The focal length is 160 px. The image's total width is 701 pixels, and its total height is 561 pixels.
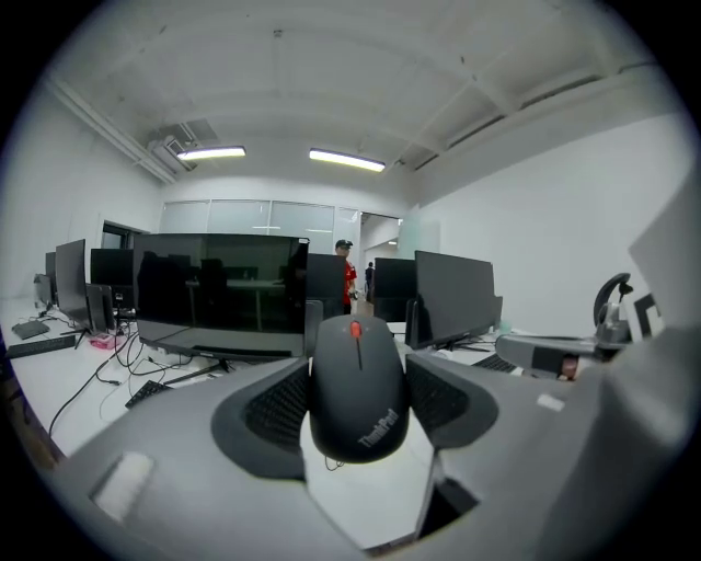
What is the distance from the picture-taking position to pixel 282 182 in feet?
8.449

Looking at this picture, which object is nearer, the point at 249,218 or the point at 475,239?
the point at 475,239

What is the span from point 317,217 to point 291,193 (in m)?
0.635

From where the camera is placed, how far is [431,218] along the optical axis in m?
2.823

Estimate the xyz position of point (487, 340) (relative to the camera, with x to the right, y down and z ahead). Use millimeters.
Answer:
(789, 360, 787)

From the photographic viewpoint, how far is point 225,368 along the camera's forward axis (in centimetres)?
43.8

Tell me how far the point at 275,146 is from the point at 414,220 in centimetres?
300.5

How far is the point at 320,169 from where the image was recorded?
274.4 centimetres

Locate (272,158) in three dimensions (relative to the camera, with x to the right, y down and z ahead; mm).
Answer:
(-1515, -2243, 2474)

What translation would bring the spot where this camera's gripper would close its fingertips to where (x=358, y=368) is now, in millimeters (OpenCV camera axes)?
(-5, 4, -12)

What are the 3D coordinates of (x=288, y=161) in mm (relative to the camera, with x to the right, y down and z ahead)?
(-1212, -2183, 2566)

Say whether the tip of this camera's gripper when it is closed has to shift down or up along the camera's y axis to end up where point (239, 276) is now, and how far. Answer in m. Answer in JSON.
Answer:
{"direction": "up", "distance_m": 0.060}

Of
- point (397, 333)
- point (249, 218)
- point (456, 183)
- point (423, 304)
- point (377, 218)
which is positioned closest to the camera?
point (423, 304)

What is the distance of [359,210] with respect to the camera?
300.9 centimetres

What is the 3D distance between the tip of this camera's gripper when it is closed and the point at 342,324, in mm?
27

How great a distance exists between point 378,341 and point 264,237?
415mm

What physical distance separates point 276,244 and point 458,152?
10.880ft

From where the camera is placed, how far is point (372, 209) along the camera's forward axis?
121.38 inches

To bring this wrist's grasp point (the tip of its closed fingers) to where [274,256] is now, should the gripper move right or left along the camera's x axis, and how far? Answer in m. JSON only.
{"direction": "left", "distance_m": 0.219}

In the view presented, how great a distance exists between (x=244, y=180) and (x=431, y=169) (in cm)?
358.0

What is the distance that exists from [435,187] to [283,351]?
3479 mm

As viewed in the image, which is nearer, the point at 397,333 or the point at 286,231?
the point at 397,333

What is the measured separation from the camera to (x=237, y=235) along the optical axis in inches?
14.88

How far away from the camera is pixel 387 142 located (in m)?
2.535

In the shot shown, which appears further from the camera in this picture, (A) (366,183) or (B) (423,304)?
(A) (366,183)

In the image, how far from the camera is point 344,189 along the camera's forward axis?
2.905 m

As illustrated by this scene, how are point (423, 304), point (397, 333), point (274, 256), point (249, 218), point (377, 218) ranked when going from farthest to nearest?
point (377, 218) → point (249, 218) → point (397, 333) → point (423, 304) → point (274, 256)
